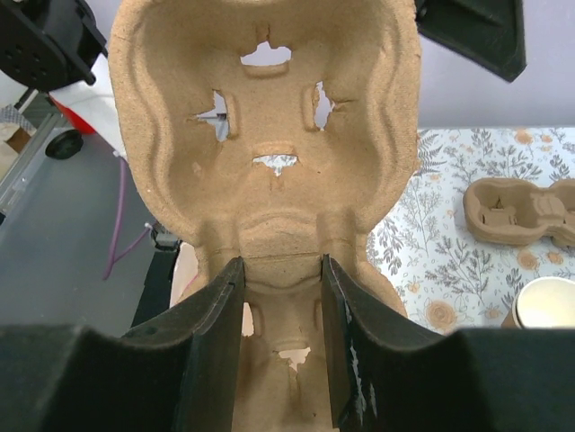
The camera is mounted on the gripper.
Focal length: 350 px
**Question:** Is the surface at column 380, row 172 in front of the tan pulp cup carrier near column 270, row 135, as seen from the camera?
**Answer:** Yes

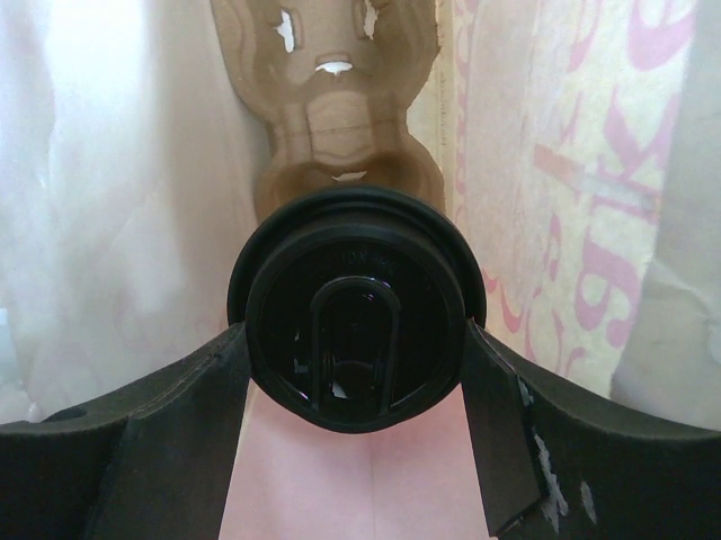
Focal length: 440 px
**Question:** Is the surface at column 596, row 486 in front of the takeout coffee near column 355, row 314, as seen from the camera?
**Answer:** Yes

